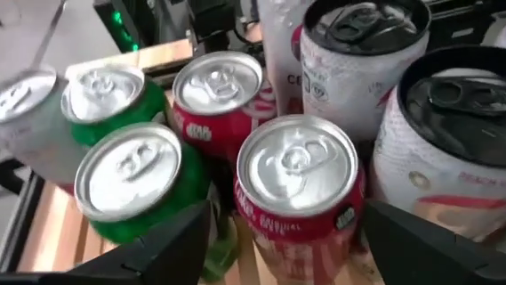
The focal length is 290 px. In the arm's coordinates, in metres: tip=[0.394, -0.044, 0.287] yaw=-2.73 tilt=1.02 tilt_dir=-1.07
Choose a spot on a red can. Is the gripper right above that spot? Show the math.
Red can: at (298, 192)
Going straight down, the gripper lands at: (289, 212)
Error right in the picture ≈ 0.005 m
Error up in the picture ≈ 0.008 m
Picture right, in the arm's axes = (cos(yaw), sin(yaw)) = (cos(-2.73), sin(-2.73)) = (-0.916, -0.400)
Picture up, in the arm's axes = (-sin(yaw), cos(yaw)) = (0.400, -0.916)
Move = error right × picture right + error up × picture up = 0.005 × (-0.916, -0.400) + 0.008 × (0.400, -0.916) = (-0.001, -0.009) m
Goal = tip + move = (0.394, -0.044) + (-0.001, -0.009) = (0.393, -0.053) m
Length of the move = √((-0.001)² + (-0.009)²) = 0.009 m
Lined up (within 0.02 m)? 0.009 < 0.02, so yes
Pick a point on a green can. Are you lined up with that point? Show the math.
Green can: at (133, 178)
Going straight down, the gripper lands at: (289, 212)
Error right in the picture ≈ -0.073 m
Error up in the picture ≈ 0.027 m
Picture right, in the arm's axes = (cos(yaw), sin(yaw)) = (cos(-2.73), sin(-2.73)) = (-0.916, -0.400)
Picture up, in the arm's axes = (-sin(yaw), cos(yaw)) = (0.400, -0.916)
Move = error right × picture right + error up × picture up = -0.073 × (-0.916, -0.400) + 0.027 × (0.400, -0.916) = (0.078, 0.004) m
Goal = tip + move = (0.394, -0.044) + (0.078, 0.004) = (0.472, -0.040) m
Length of the move = √(0.078² + 0.004²) = 0.078 m
Lined up (within 0.02 m)? 0.078 ≥ 0.02, so no
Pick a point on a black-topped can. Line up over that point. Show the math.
Black-topped can: at (475, 134)
Going straight down, the gripper lands at: (289, 212)
Error right in the picture ≈ 0.059 m
Error up in the picture ≈ 0.007 m
Picture right, in the arm's axes = (cos(yaw), sin(yaw)) = (cos(-2.73), sin(-2.73)) = (-0.916, -0.400)
Picture up, in the arm's axes = (-sin(yaw), cos(yaw)) = (0.400, -0.916)
Move = error right × picture right + error up × picture up = 0.059 × (-0.916, -0.400) + 0.007 × (0.400, -0.916) = (-0.051, -0.030) m
Goal = tip + move = (0.394, -0.044) + (-0.051, -0.030) = (0.343, -0.074) m
Length of the move = √((-0.051)² + (-0.030)²) = 0.059 m
Lined up before the move (within 0.02 m)? 0.059 ≥ 0.02, so no
